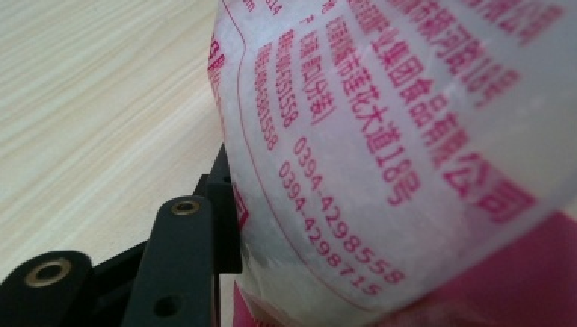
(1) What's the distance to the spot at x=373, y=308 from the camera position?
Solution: Around 6.2 centimeters.
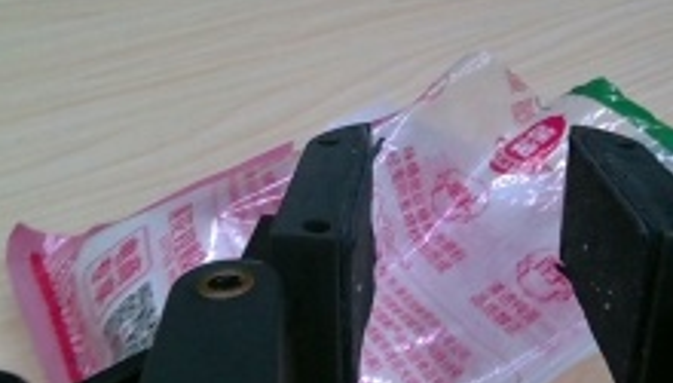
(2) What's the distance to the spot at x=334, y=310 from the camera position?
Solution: Around 8.1 centimeters.
